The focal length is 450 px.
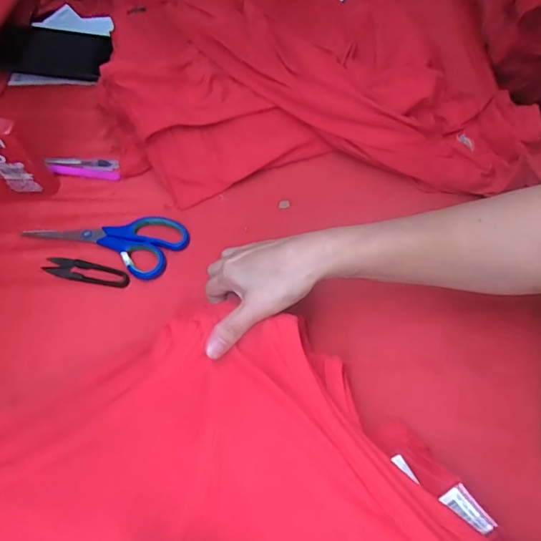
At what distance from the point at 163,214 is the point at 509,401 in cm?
38.6

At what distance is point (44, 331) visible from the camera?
17.30 inches

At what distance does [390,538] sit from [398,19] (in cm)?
58.6

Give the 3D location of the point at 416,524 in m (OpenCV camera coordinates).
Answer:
(0.090, 0.157, 0.278)

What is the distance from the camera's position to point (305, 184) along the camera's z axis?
506 mm

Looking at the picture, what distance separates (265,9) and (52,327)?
465 mm

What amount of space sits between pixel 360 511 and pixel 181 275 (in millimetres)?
269

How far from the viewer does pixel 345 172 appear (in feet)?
1.655

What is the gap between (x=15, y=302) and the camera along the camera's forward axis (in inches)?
18.19

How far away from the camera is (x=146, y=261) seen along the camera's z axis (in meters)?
0.464

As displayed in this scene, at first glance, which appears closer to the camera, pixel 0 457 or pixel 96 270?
pixel 0 457

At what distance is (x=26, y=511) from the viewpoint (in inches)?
13.19

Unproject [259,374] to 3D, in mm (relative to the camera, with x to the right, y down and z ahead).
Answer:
(-9, 80, 347)

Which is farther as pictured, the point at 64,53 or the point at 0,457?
the point at 64,53

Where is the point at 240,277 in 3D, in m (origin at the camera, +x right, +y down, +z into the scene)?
(-0.025, 0.006, 0.366)

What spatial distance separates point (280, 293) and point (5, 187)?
38.2 centimetres

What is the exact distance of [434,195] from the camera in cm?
48.6

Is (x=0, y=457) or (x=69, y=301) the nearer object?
(x=0, y=457)

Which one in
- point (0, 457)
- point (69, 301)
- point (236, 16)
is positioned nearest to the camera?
point (0, 457)

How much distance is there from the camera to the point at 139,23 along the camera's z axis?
20.45 inches

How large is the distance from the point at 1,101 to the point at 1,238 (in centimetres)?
22.8

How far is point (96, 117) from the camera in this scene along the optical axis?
58.0 centimetres

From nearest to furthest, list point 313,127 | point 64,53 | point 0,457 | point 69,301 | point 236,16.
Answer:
point 0,457 → point 69,301 → point 313,127 → point 236,16 → point 64,53
